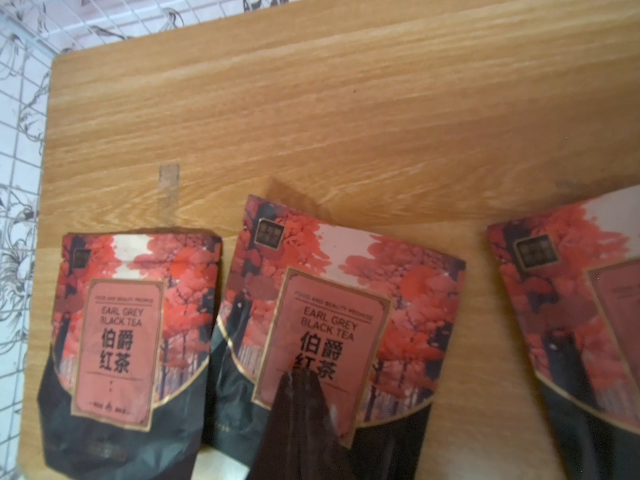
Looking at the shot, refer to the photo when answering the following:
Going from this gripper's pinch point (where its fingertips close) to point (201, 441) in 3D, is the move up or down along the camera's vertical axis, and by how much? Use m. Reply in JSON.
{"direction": "down", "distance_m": 0.019}

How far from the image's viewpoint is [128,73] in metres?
0.13

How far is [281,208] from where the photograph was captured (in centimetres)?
10.2

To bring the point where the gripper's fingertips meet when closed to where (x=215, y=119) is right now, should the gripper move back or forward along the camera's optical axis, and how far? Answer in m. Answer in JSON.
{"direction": "forward", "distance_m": 0.021}

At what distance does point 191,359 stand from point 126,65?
0.448ft

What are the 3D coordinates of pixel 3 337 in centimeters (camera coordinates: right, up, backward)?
(-17.3, -5.0, -13.3)

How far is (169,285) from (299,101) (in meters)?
0.09

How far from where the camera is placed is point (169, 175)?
11.5 centimetres

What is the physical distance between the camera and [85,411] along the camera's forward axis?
10.0 cm

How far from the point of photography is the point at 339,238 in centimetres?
9.8

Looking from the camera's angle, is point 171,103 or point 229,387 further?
point 171,103

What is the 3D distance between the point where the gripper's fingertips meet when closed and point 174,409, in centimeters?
4.7

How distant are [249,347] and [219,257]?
3.5 centimetres

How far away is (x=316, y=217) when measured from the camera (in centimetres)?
10.4

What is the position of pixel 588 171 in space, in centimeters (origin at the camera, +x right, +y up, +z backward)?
(8.8, 2.1, -9.6)

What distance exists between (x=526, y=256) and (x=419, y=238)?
0.03 meters

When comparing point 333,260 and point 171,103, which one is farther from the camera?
point 171,103

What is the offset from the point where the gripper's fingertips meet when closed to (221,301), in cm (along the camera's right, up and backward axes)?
(-3.2, 2.7, -0.8)

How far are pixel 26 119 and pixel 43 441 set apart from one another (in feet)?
0.54

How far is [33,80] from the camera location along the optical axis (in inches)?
5.88

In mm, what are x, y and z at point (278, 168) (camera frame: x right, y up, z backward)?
(-18, 28, -110)

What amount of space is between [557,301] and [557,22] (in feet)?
0.31

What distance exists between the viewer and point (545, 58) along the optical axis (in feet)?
0.34

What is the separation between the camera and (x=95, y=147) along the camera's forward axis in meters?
0.12

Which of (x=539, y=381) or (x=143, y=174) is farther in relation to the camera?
(x=143, y=174)
